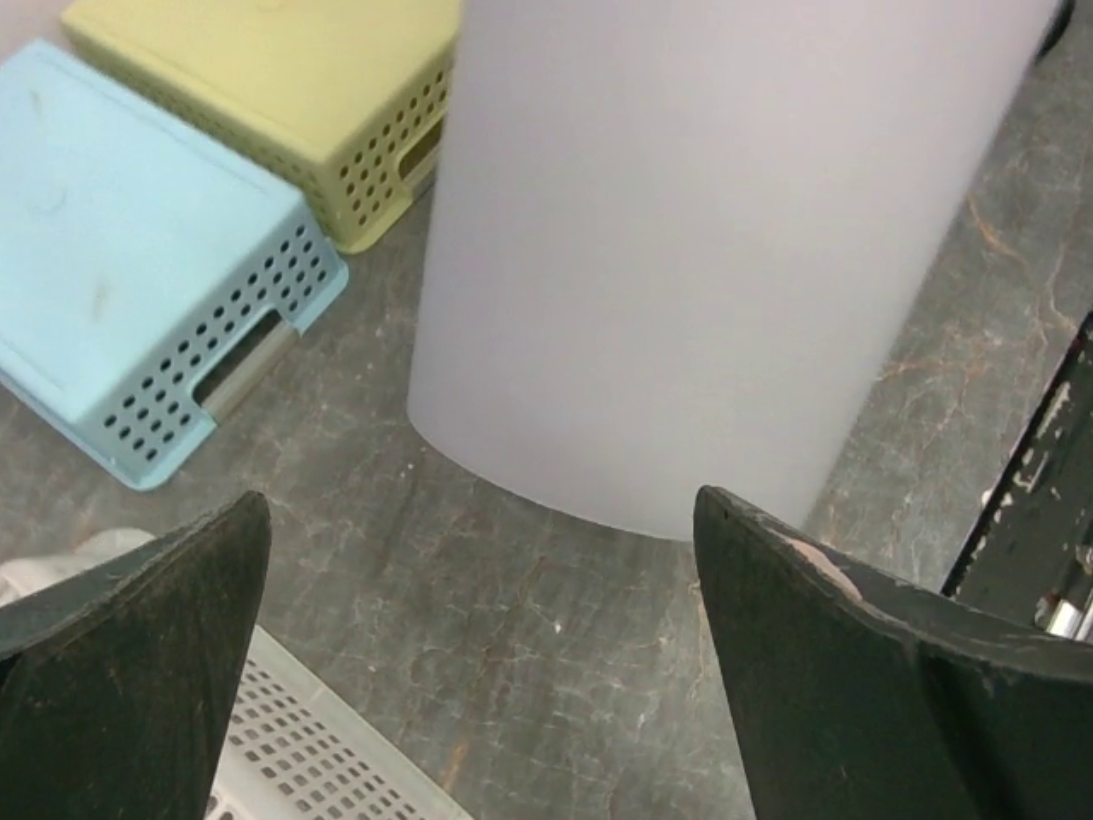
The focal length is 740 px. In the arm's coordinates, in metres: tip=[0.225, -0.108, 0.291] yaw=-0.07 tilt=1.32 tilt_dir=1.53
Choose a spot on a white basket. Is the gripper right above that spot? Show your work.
White basket: at (311, 767)
Spot straight below the gripper: (524, 663)
Offset right in the picture ≈ -0.100 m
Offset up in the picture ≈ -0.052 m
Picture right, in the arm's axes = (cos(yaw), sin(yaw)) = (cos(-0.07), sin(-0.07)) = (0.998, -0.070)
Picture up, in the arm's axes = (-sin(yaw), cos(yaw)) = (0.070, 0.998)
Move = offset right * picture right + offset up * picture up = -0.100 * (0.998, -0.070) + (-0.052) * (0.070, 0.998) = (-0.103, -0.045) m
New position = tip + move = (0.225, -0.108) + (-0.103, -0.045) = (0.122, -0.153) m
Distance to move = sqrt((-0.103)^2 + (-0.045)^2) = 0.112 m
Lined up (within 0.02 m)? 0.112 >= 0.02, so no
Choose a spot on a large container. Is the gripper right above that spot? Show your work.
Large container: at (306, 77)
Spot straight below the gripper: (524, 663)
Offset right in the picture ≈ -0.135 m
Offset up in the picture ≈ 0.365 m
Picture right, in the arm's axes = (cos(yaw), sin(yaw)) = (cos(-0.07), sin(-0.07)) = (0.998, -0.070)
Picture up, in the arm's axes = (-sin(yaw), cos(yaw)) = (0.070, 0.998)
Move = offset right * picture right + offset up * picture up = -0.135 * (0.998, -0.070) + 0.365 * (0.070, 0.998) = (-0.109, 0.374) m
New position = tip + move = (0.225, -0.108) + (-0.109, 0.374) = (0.116, 0.266) m
Distance to move = sqrt((-0.109)^2 + 0.374^2) = 0.390 m
Lined up (within 0.02 m)? 0.390 >= 0.02, so no
